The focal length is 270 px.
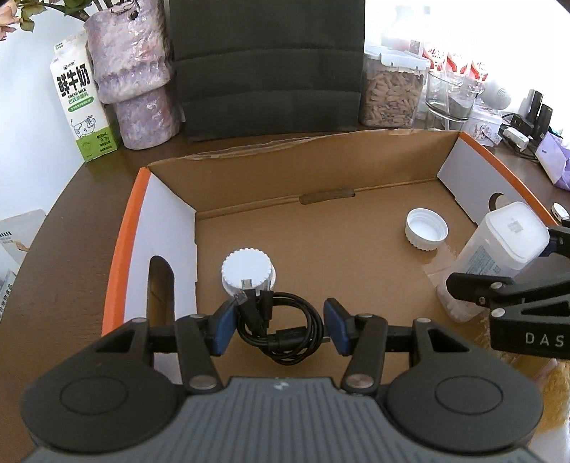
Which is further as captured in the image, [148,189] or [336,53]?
[336,53]

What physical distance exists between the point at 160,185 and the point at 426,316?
0.782ft

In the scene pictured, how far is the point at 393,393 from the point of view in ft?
0.168

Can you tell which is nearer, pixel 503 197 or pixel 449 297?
pixel 449 297

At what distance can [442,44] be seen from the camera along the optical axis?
1.065 ft

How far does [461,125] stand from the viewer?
0.352m

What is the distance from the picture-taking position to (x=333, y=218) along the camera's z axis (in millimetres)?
246

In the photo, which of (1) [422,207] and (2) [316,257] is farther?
(1) [422,207]

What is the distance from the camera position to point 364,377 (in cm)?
6.0

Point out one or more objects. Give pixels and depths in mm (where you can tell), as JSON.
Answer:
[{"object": "dark bag", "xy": [266, 67], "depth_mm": 310}, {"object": "milk carton", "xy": [82, 102], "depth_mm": 302}, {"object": "white cap", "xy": [247, 271], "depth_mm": 190}, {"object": "purple vase", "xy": [136, 81], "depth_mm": 284}, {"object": "open cardboard box", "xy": [321, 166], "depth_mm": 242}, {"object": "coiled black cable", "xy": [282, 326]}]

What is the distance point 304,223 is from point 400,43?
397mm

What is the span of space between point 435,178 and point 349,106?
16.1 cm

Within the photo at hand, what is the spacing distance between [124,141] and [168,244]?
30.4 centimetres

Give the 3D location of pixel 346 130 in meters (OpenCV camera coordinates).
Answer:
(0.095, -0.155, 0.381)

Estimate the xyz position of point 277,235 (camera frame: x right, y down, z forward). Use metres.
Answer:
(-0.007, 0.004, 0.234)

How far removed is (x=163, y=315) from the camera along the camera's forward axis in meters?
0.145

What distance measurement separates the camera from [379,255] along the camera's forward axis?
0.217m

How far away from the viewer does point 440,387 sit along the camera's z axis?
4.9 centimetres
